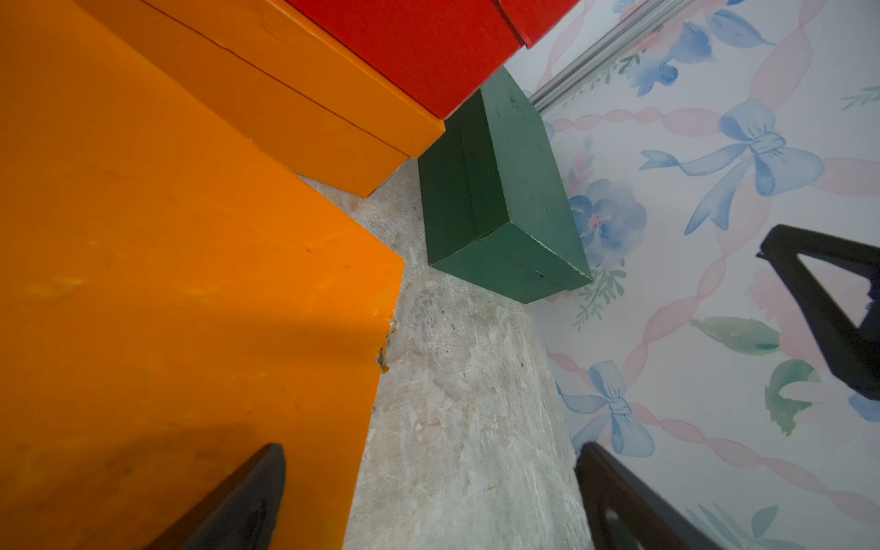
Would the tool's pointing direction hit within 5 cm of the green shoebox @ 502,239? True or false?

false

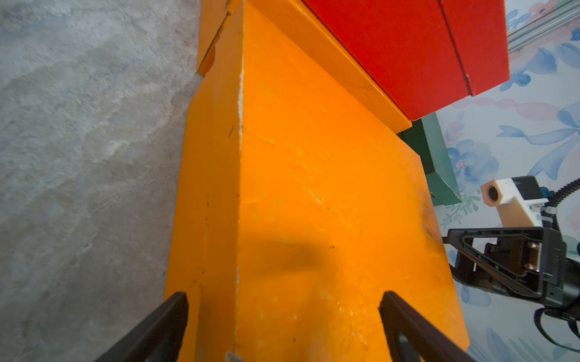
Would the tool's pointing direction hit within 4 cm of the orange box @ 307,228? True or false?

true

